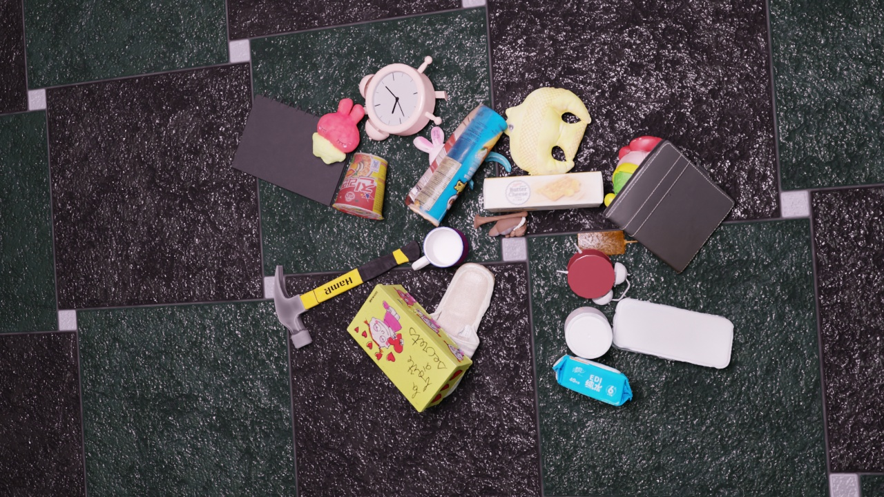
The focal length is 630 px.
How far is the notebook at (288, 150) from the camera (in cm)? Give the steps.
Opposite edges: (243, 130), (343, 169)
True size: about 22.0 cm
Size in pixels = sqrt((343 - 243)^2 + (169 - 130)^2) = 107 px
Depth = focal length * true size / size in pixels = 630 * 22.0 / 107 = 129.5 cm
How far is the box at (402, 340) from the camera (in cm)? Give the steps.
Opposite edges: (365, 301), (451, 393)
True size: about 23.4 cm
Size in pixels = sqrt((451 - 365)^2 + (393 - 301)^2) = 126 px
Depth = focal length * true size / size in pixels = 630 * 23.4 / 126 = 117.0 cm
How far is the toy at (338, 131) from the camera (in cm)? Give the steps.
Opposite edges: (341, 99), (341, 161)
True size: about 12.2 cm
Size in pixels = 161 - 99 = 62 px
Depth = focal length * true size / size in pixels = 630 * 12.2 / 62 = 124.0 cm
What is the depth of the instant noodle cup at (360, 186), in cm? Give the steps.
Opposite edges: (373, 154), (357, 216)
True size: about 12.3 cm
Size in pixels = sqrt((373 - 357)^2 + (216 - 154)^2) = 64 px
Depth = focal length * true size / size in pixels = 630 * 12.3 / 64 = 121.1 cm
